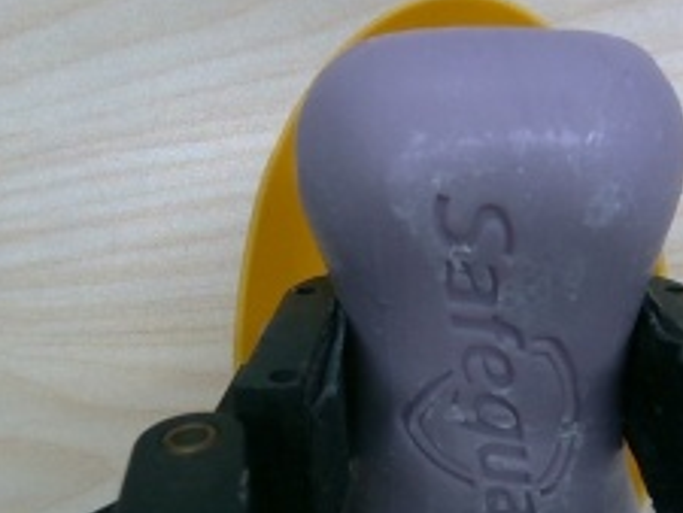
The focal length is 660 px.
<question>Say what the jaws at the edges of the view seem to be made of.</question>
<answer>They look like they are made of black plastic or painted metal, with a brass-coloured ring set into one part.</answer>
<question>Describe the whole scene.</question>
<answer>A purple bar of soap with lettering pressed into it is held between the dark jaws of a gripper. Behind it is a yellow-orange object with a rounded edge, resting on a pale surface with a wood grain pattern.</answer>
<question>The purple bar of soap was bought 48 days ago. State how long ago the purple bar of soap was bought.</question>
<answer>48 days ago</answer>
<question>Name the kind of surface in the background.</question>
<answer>A pale wood-grain surface</answer>
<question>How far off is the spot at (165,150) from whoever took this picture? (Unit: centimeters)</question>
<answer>18.0</answer>
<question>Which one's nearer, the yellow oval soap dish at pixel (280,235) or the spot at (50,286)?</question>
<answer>yellow oval soap dish at pixel (280,235)</answer>
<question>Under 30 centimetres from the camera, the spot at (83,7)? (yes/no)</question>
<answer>Yes.</answer>
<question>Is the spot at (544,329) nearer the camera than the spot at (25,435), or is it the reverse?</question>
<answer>spot at (544,329)</answer>
